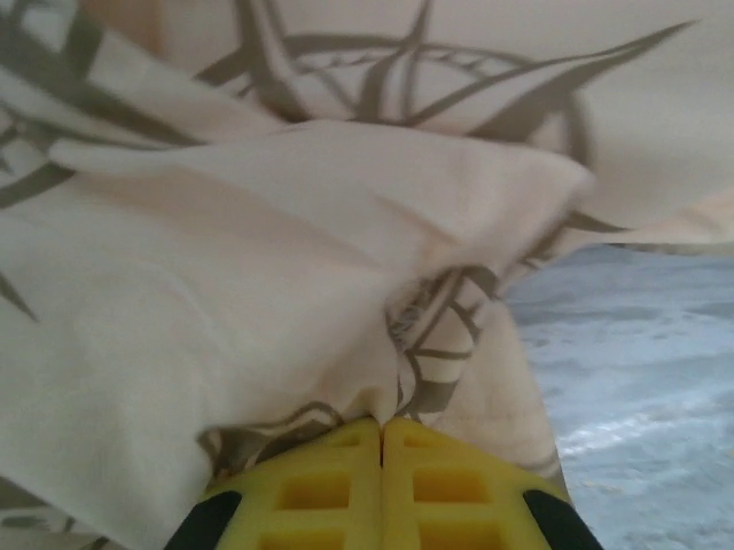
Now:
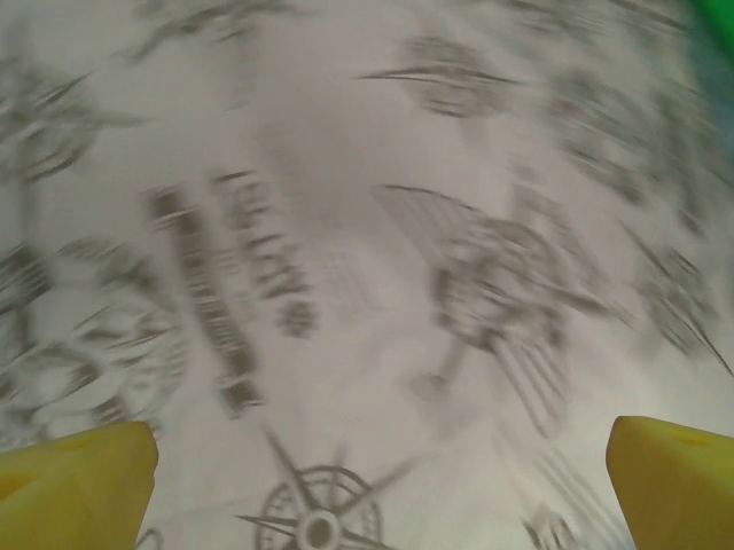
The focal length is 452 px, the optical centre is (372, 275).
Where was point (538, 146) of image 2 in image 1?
out of view
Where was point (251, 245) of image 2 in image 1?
out of view
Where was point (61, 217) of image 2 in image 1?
out of view
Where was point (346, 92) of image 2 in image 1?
out of view
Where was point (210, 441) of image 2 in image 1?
out of view
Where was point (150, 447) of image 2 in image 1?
on the gripper
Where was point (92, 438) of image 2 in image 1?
on the gripper
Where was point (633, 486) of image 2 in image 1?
on the gripper
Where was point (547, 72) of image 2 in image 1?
out of view
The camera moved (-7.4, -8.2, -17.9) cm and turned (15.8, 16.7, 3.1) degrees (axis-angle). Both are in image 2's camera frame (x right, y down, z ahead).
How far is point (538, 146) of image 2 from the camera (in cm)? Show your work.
In image 1: out of view, so can't triangulate
Estimated depth: about 36.0 cm
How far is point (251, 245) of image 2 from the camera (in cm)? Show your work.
In image 1: out of view, so can't triangulate
Estimated depth: about 28.1 cm
